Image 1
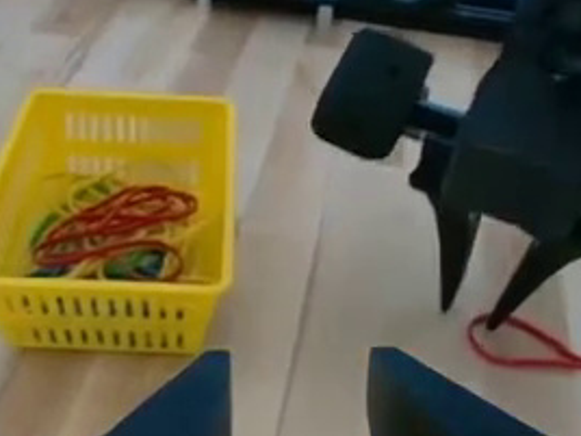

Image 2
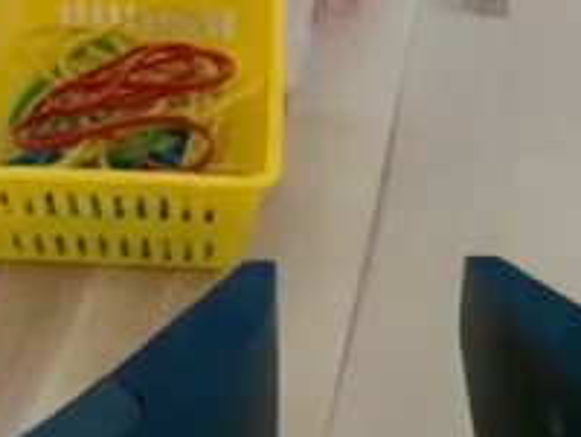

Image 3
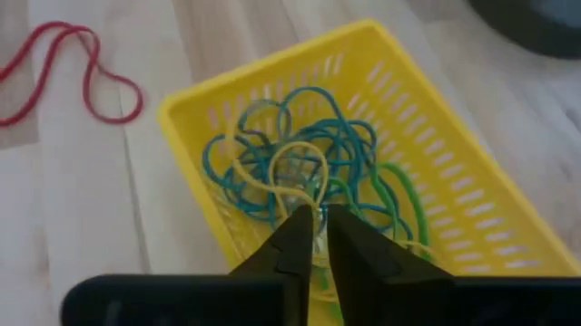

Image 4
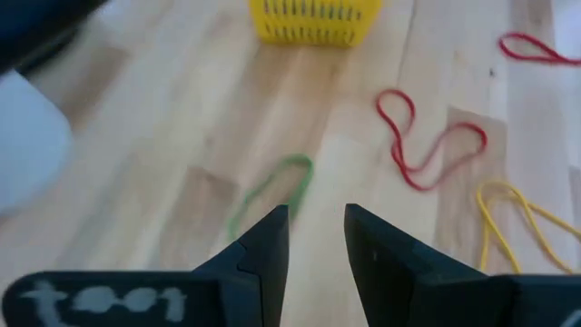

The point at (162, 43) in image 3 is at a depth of 193 millimeters.
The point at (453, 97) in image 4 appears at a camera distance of 240 millimeters.
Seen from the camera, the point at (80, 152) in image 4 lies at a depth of 208 millimeters.
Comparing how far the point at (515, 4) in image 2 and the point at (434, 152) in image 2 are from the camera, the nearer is the point at (434, 152) in image 2.
